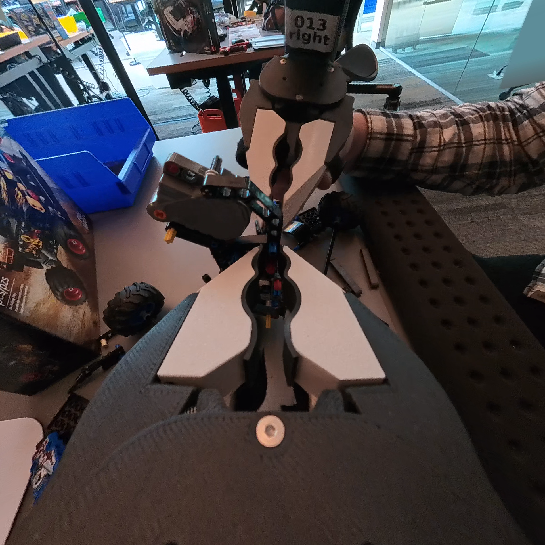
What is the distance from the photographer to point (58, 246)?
0.261m

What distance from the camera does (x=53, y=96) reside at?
2249mm

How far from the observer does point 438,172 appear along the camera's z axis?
29.8 cm

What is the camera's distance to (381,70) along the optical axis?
8.793ft

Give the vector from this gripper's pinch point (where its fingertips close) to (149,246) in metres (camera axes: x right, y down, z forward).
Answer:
(-0.181, -0.023, 0.184)

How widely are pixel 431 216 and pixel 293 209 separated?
0.716 ft

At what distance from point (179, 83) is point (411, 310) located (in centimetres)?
174.5

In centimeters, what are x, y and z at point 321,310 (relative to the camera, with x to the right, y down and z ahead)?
(1.8, 1.4, 8.6)

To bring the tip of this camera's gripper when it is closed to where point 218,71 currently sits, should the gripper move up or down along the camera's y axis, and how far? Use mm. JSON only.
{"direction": "up", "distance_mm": 1099}

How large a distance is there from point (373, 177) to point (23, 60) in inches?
115.91

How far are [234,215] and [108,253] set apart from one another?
316 mm

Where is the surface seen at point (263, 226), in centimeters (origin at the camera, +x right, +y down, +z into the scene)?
(-0.6, -3.0, 14.7)

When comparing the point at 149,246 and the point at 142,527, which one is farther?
the point at 149,246

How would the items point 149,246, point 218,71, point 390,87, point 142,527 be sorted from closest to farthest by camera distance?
point 142,527 < point 149,246 < point 390,87 < point 218,71

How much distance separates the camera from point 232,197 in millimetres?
107

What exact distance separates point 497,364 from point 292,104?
264 mm

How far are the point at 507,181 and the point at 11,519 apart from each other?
60.8 cm

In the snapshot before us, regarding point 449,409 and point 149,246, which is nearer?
point 449,409

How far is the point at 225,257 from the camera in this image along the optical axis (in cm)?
14.1

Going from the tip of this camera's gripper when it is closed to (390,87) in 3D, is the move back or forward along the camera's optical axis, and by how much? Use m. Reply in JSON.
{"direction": "forward", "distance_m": 0.278}

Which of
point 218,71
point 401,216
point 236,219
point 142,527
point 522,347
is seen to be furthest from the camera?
point 218,71

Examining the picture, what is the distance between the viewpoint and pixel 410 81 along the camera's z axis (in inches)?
93.78

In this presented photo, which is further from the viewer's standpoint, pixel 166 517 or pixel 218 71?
pixel 218 71

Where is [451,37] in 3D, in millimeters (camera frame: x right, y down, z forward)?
(2347, -3085, 3003)

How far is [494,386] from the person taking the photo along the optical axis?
0.173 m

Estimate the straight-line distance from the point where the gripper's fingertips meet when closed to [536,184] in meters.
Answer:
0.397

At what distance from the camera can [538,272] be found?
0.350 m
